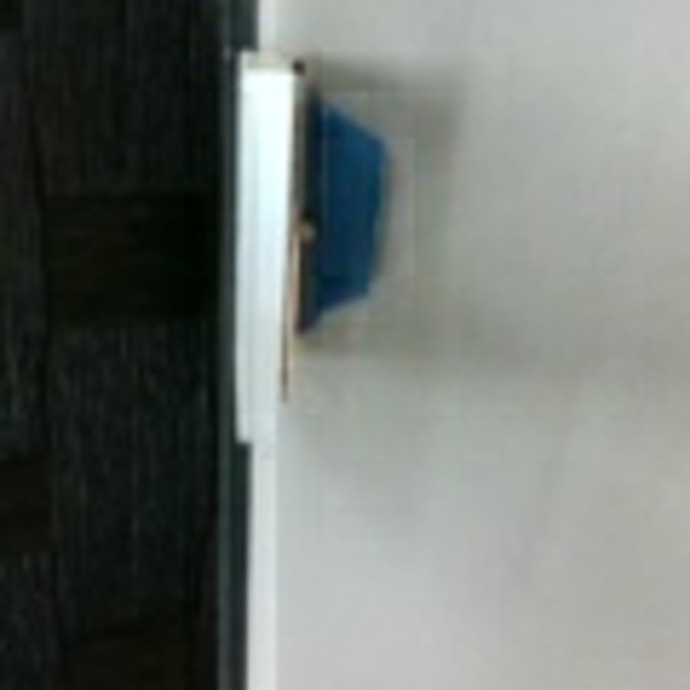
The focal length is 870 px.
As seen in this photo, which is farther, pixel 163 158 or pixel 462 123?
pixel 163 158

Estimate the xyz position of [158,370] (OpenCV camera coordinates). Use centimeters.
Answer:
(-4.9, 0.0, 20.0)

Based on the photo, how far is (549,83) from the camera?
125 millimetres

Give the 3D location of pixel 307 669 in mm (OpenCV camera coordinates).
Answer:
(-12, 56, 165)

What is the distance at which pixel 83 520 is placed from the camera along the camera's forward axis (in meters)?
0.213

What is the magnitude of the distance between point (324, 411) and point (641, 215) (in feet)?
0.193

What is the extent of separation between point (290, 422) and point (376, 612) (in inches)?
1.58

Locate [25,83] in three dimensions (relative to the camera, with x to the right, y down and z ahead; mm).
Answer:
(-64, -53, 162)

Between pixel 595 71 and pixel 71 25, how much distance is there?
0.314 feet

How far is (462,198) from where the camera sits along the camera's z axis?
0.430ft

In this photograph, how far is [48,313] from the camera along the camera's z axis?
0.184 meters

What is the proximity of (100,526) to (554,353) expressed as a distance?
0.422ft

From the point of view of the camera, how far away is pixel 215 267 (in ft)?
0.631

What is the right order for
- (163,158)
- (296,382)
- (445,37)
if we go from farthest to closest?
(163,158) → (296,382) → (445,37)

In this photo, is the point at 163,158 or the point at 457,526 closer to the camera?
the point at 457,526

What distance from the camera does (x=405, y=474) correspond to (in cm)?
15.0

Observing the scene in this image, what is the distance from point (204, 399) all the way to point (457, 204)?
9.9cm

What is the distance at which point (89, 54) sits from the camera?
16.4 centimetres

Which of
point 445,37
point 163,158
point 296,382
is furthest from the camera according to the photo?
point 163,158

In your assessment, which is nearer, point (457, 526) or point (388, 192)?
point (388, 192)

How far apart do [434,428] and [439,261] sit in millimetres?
29

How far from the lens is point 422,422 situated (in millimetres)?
146

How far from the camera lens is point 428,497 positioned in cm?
15.1
